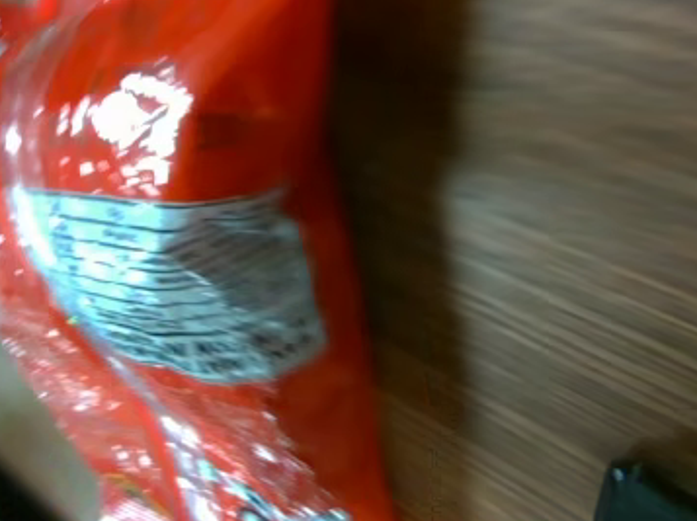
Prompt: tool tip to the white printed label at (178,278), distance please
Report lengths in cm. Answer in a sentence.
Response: The white printed label at (178,278) lies roughly 4 centimeters from the fingertips.

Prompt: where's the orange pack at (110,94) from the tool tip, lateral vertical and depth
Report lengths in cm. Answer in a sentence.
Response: The arm brings its fingertips to the orange pack by translating the gripper 2 centimeters left, 6 centimeters up and 1 centimeter forward.

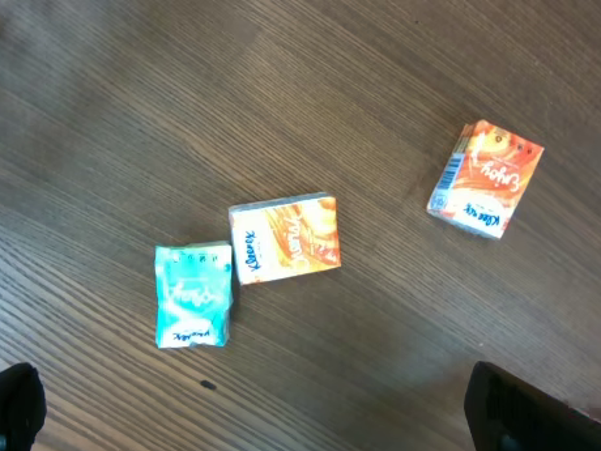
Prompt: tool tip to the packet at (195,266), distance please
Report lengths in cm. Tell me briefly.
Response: The packet at (195,266) lies roughly 18 centimeters from the fingertips.

